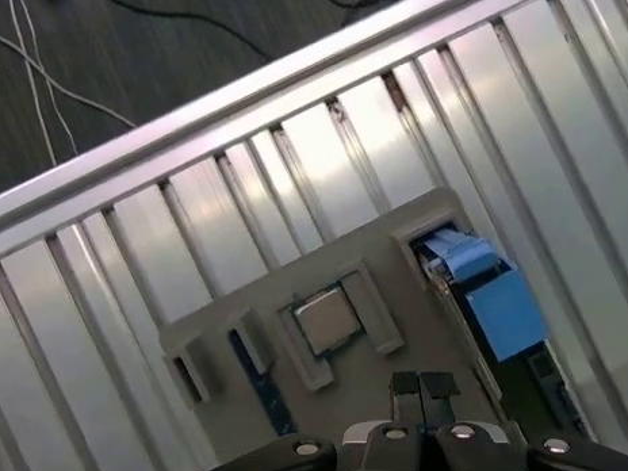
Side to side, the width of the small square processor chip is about 33 mm.
